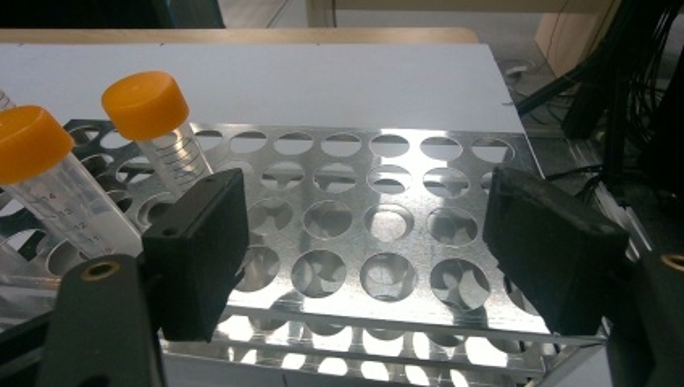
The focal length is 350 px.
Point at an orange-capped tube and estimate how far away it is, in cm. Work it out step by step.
Pixel: (144, 100)
Endpoints: (139, 144), (188, 112)
Size in pixels = √((188 − 139)² + (144 − 112)²) = 59 px
Actual size ≈ 1.7 cm
Distance from the camera = focal length × actual size ÷ size in pixels = 350 × 1.7 ÷ 59 = 10.1 cm
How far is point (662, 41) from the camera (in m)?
1.03
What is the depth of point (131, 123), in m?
0.10
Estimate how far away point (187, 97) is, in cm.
35.0
